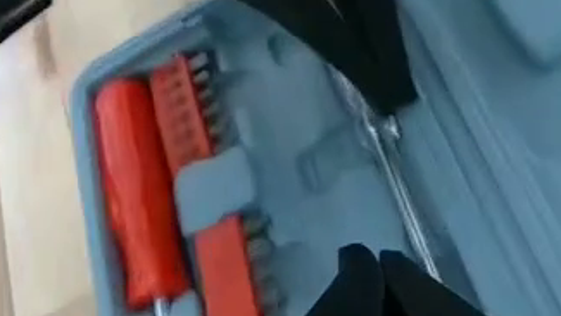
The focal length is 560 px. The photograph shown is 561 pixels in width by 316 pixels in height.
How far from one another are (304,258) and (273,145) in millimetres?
43

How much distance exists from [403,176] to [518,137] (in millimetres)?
37

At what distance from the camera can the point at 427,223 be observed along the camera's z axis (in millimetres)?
169

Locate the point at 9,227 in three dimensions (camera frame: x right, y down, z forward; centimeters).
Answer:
(-11.9, 3.1, 25.6)

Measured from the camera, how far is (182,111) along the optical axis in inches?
8.59

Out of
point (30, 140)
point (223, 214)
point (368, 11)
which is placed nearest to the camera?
point (368, 11)

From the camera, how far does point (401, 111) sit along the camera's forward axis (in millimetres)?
184

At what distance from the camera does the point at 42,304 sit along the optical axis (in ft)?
0.760

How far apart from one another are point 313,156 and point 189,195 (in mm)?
46

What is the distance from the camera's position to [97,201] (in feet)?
0.691

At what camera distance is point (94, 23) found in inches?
11.06

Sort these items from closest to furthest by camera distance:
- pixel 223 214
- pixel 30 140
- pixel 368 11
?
pixel 368 11, pixel 223 214, pixel 30 140

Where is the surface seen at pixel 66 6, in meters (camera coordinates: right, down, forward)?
(-0.107, -0.076, 0.296)

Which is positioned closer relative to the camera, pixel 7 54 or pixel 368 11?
pixel 368 11

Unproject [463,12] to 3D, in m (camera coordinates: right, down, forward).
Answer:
(0.063, -0.050, 0.189)

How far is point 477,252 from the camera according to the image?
159 mm

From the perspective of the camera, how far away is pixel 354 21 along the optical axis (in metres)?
0.160

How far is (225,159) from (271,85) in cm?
3.4

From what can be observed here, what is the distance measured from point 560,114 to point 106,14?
21.1cm

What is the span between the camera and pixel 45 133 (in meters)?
0.268

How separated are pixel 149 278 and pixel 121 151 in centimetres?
5.1

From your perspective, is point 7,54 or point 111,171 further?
point 7,54
